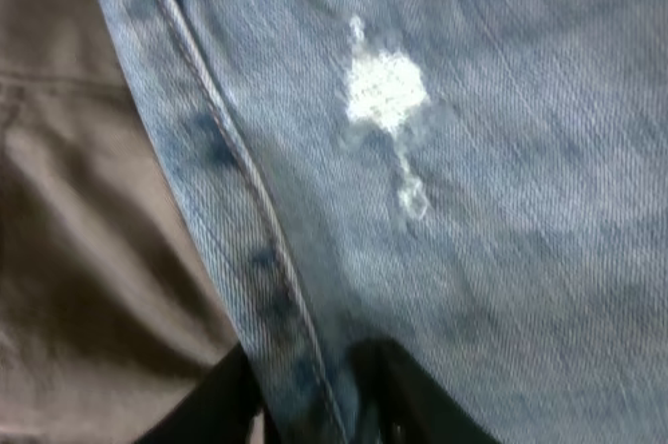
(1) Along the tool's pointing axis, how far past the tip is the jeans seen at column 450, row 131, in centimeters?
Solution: 1.3 centimeters
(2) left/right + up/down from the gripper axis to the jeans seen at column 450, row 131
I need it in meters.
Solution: right 0.026 meters, up 0.048 meters
